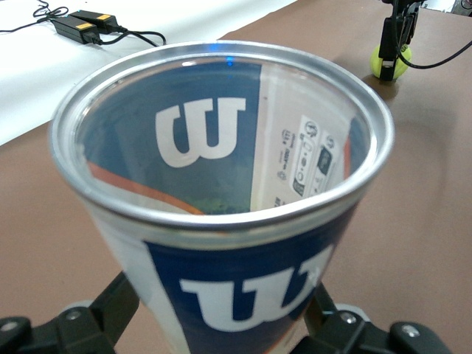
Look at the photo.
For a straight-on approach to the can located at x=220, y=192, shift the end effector 0.1 cm to the right and 5.7 cm up.
